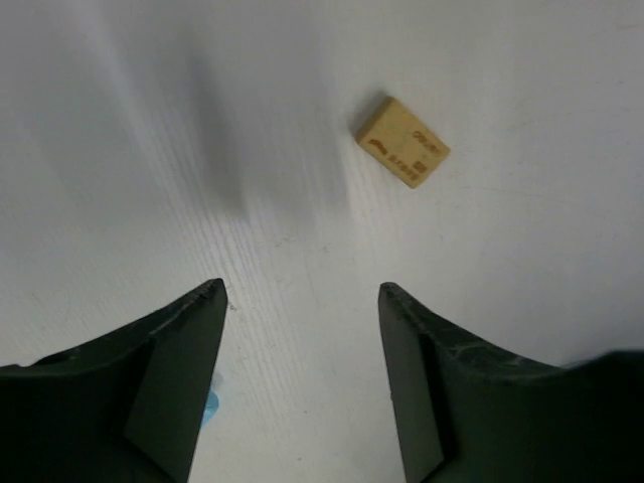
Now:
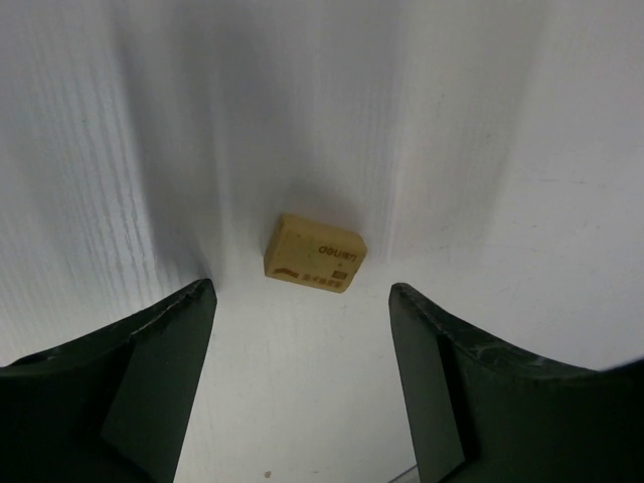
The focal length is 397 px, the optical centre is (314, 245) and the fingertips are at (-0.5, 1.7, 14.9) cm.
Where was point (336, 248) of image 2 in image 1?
[427, 137]
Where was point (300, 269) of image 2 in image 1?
[390, 147]
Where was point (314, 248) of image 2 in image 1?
[411, 129]
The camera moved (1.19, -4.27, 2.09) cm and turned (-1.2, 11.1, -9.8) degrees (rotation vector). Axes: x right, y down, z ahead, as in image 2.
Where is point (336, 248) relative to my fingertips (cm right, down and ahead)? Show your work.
Match in image 1: (427, 137)
Lens distortion: small
With the camera's turn undone = (427, 137) rotated by (1.2, -11.1, 9.8) degrees = (365, 146)
Shift in y = 146 − 248 = -102 px
Pixels from centre = 146 − 245 = -99 px
Depth = (focal length × move down − pixels from centre × move ahead) / shift = (397 × (-4.27) − (-99) × 2.09) / (-102) = (-1695.19 − (-206.91)) / (-102) = -1488.28 / (-102) = 14.6 cm
Right of the camera = (x − centre x) × depth / focal length = (336 − 314) × 14.6 / 397 = 0.8 cm
Down from the camera = (y − centre y) × depth / focal length = (248 − 245) × 14.6 / 397 = 0.1 cm
Offset = (right, down, depth) − fingertips = (0.8, 0.1, 14.6) − (-0.5, 1.7, 14.9) = (1.3, -1.6, -0.3) cm
Between the fingers? maybe
